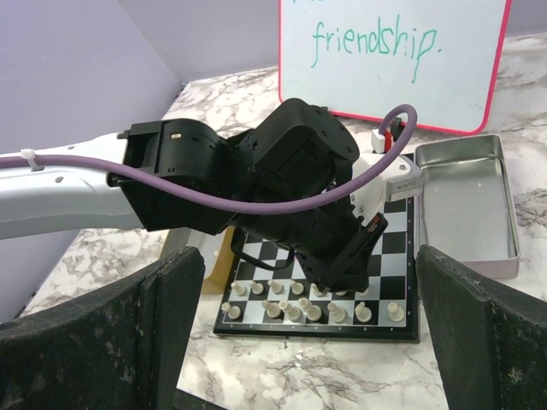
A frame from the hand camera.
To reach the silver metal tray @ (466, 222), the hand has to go right.
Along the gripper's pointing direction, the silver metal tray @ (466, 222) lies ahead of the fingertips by 21.5cm.
